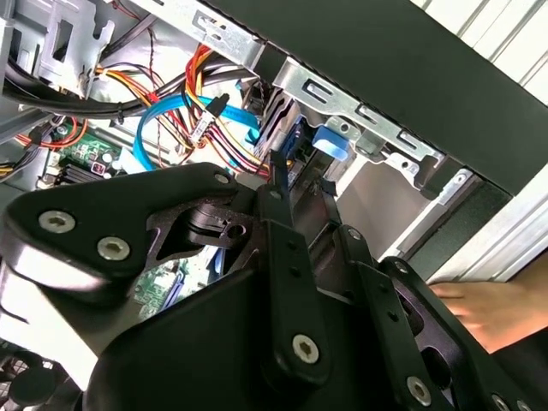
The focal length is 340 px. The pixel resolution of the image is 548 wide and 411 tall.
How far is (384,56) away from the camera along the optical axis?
0.413ft

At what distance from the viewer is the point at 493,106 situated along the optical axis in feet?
0.44

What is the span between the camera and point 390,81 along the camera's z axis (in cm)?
13.0

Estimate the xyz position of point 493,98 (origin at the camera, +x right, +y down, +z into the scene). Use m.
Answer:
(0.088, -0.042, 0.134)

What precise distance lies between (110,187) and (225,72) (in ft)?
0.54

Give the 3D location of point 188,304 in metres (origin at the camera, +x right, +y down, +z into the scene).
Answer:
(-0.017, 0.021, 0.070)

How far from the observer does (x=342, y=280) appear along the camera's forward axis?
0.334 feet

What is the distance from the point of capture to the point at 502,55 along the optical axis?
29.2 cm

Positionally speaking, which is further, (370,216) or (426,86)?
(370,216)

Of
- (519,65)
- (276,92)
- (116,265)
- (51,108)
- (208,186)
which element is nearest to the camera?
(116,265)

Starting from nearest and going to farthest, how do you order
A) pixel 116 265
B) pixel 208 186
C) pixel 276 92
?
pixel 116 265, pixel 208 186, pixel 276 92

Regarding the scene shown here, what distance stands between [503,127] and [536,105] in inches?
0.55

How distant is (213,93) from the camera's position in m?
0.29

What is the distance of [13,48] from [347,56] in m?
0.28

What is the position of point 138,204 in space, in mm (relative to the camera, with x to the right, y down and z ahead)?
(-32, 0, 81)

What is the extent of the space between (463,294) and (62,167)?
44.4cm

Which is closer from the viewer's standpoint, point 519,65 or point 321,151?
point 321,151

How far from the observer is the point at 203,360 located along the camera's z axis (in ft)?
0.20

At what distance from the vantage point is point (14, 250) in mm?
62

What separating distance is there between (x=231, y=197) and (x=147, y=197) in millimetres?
30

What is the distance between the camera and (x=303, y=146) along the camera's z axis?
6.49 inches

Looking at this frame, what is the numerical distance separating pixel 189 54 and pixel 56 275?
0.26 m
